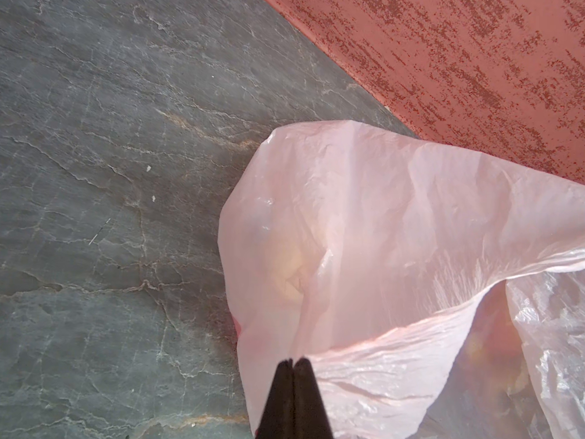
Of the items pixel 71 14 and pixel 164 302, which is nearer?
pixel 164 302

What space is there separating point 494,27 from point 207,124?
0.46m

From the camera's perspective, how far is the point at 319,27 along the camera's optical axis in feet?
1.70

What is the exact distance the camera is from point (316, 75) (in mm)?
482

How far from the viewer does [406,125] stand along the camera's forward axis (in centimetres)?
61.0

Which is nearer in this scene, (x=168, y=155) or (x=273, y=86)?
(x=168, y=155)

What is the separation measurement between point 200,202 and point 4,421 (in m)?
0.19

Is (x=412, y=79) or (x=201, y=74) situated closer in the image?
(x=201, y=74)

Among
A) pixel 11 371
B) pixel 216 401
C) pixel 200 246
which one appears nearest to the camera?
pixel 11 371

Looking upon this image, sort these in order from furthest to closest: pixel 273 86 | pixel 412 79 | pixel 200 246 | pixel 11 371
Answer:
pixel 412 79, pixel 273 86, pixel 200 246, pixel 11 371

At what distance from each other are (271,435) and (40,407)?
210 millimetres

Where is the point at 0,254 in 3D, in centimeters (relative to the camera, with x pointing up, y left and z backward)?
(-2.2, 20.2, -20.6)

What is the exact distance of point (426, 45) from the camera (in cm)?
49.1

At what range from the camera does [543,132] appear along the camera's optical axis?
552mm

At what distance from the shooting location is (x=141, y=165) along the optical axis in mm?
278

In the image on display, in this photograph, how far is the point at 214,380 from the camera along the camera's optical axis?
0.821 feet

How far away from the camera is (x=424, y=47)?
0.49m

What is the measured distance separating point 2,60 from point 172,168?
0.15 m

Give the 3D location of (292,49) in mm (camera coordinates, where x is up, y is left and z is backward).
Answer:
(258, 0, -472)

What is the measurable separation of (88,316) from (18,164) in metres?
0.12

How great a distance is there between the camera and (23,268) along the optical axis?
210 millimetres

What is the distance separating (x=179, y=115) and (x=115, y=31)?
0.11 m

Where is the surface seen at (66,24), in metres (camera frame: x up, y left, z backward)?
(0.180, 0.223, -0.286)
